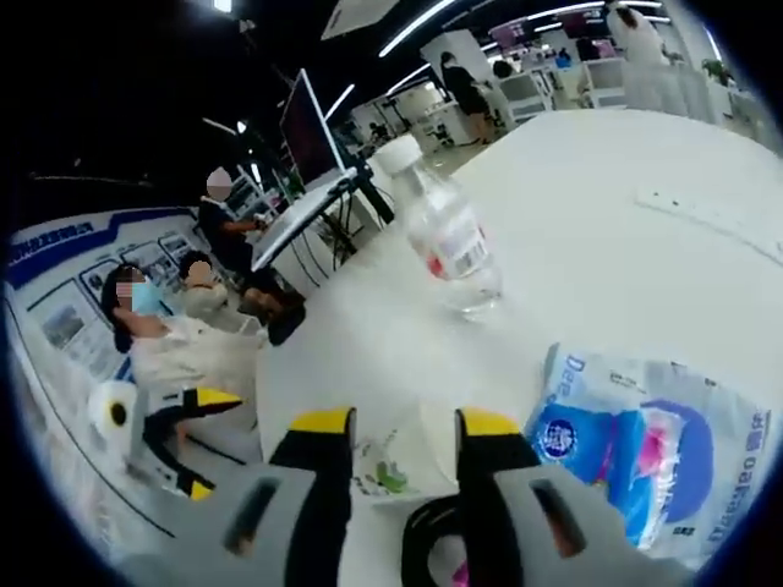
**How wide do my fingers need to spread to hold the bottle at [436, 214]?**
0.05 m

**Distance of the white strip at [351, 86] from the lens?**
3.77 m

